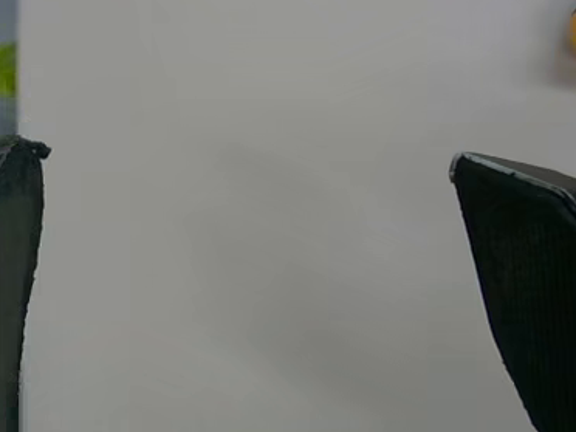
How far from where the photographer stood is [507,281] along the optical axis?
0.09m

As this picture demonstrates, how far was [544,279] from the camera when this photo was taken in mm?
78

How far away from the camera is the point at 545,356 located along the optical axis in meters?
0.08

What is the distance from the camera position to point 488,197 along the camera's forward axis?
0.09 m

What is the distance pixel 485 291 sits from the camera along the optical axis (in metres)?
0.09

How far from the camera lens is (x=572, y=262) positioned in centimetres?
7.3

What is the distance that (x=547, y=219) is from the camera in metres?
0.08

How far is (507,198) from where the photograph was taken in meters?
0.09
